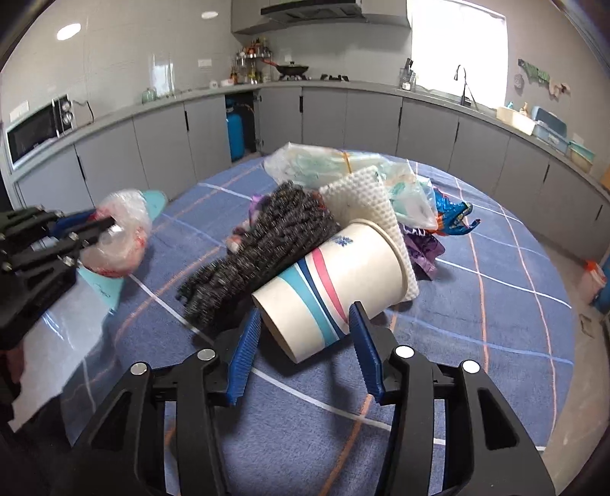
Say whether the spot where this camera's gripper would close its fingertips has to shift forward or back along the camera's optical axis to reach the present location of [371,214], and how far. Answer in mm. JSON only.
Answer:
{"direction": "forward", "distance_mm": 27}

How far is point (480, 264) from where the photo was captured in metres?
0.219

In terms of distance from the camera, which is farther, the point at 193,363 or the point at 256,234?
the point at 256,234

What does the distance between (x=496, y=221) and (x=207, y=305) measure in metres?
0.417

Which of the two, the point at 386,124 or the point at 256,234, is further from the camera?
the point at 386,124

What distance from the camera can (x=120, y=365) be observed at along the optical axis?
0.396ft

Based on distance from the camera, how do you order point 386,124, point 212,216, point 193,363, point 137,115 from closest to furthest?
point 193,363 → point 212,216 → point 137,115 → point 386,124

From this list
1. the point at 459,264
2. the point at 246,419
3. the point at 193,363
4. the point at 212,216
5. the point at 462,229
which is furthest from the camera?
the point at 212,216

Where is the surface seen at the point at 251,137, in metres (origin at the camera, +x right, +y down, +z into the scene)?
(-0.489, -1.118, 2.107)

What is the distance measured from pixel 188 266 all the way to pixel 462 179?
1.893m

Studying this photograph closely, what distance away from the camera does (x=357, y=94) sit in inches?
57.38

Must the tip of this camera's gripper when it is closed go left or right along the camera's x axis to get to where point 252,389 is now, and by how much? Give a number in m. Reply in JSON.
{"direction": "left", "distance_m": 0.031}

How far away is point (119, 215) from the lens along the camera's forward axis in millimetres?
155

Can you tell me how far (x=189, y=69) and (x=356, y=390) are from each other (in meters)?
2.528

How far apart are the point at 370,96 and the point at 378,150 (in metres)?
0.443

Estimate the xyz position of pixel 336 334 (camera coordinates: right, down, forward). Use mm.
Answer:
(20, 47, 125)

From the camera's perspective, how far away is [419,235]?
0.201 metres

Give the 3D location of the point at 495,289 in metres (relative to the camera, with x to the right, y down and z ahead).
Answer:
(0.208, 0.042, 0.187)

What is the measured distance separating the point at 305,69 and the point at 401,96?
3.296 feet

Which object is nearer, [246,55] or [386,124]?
[386,124]

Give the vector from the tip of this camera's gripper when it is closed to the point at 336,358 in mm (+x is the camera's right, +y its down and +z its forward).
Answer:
(23, 36, 18)

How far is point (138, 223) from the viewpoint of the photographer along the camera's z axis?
16.9 cm

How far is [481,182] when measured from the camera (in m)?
1.347

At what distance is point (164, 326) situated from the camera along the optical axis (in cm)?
15.4

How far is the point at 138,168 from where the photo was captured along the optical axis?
1127 mm

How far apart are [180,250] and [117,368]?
0.137 m

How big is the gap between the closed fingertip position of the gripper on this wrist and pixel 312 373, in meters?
0.044
